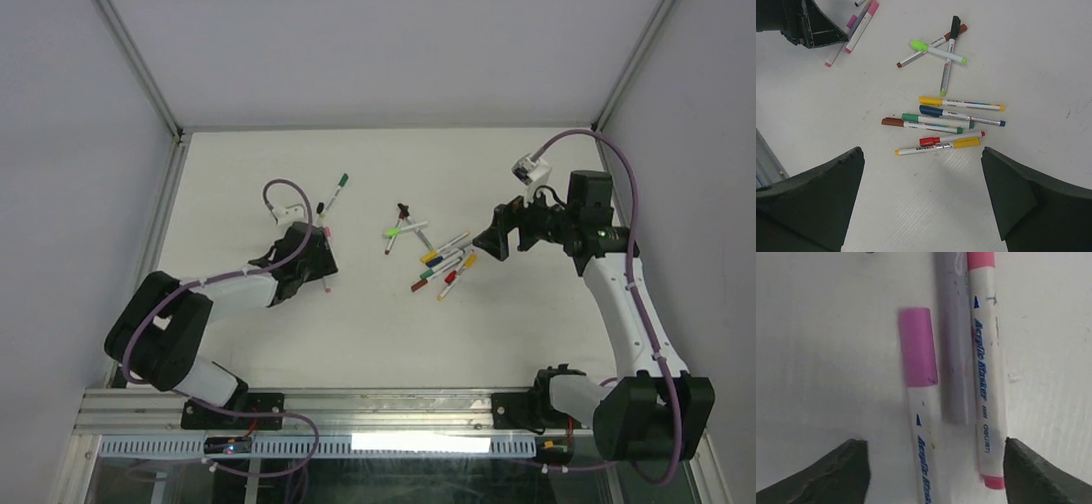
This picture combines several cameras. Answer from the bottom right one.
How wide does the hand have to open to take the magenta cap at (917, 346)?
1.3 cm.
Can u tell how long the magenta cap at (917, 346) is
3.1 cm.
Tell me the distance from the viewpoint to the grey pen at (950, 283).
14.7 cm.
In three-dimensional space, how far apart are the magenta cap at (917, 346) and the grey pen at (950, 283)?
2.8 cm.
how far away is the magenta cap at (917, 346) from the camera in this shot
14.5 cm.
